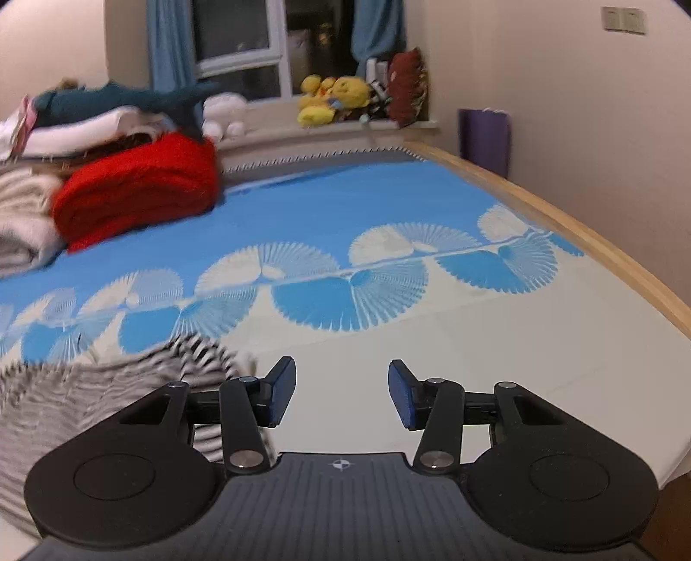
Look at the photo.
Seen from the camera, which is farther off, the point at (187, 282) or the point at (380, 216)? Tell me briefly.
Looks like the point at (380, 216).
Of the point at (191, 284) and the point at (586, 396), which lies nearer to the camera? Tell me briefly.
That's the point at (586, 396).
Depth-wise, the point at (408, 542) or the point at (449, 170): which comes first? Tell me briefly.
The point at (408, 542) is in front.
depth from camera for the point at (82, 283)
No need to be exact. Tell me briefly.
Looks like 65 centimeters.
